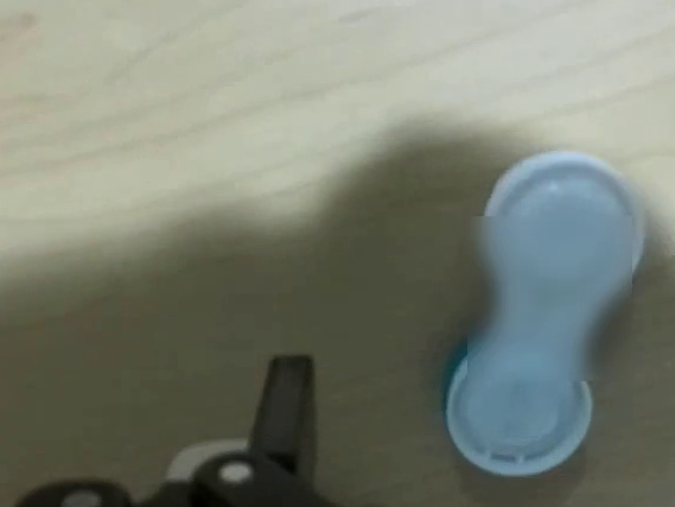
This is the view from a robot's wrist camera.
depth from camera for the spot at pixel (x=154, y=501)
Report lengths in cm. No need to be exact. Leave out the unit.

12

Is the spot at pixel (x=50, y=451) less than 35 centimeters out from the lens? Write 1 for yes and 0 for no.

1

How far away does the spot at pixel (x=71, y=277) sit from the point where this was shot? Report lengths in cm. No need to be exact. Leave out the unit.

19

